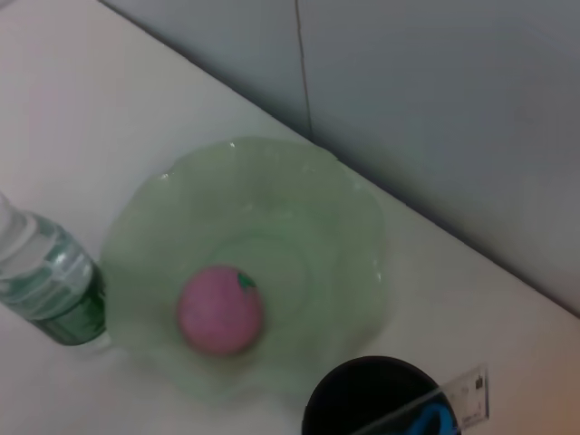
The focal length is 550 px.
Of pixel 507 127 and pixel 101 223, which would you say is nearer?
pixel 507 127

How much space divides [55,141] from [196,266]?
0.725 ft

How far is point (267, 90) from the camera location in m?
0.555

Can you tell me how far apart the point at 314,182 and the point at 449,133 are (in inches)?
4.62

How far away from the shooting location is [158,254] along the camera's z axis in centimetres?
45.2

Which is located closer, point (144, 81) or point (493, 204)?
point (493, 204)

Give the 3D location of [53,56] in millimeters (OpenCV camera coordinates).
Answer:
(-276, -184, 629)

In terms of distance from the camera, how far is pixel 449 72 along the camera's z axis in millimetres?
346

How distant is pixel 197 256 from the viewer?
0.467 meters

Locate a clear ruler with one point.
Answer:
(466,397)

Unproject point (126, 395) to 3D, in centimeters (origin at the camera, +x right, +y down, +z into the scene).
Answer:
(-12.8, 13.3, 41.7)

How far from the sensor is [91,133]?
0.561m

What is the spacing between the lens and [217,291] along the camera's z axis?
38.9cm

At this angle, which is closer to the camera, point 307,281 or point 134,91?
point 307,281

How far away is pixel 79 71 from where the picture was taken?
613 mm

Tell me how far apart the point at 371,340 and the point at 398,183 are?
0.145 metres

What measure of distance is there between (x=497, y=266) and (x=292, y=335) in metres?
0.174

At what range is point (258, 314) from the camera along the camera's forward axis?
16.00 inches
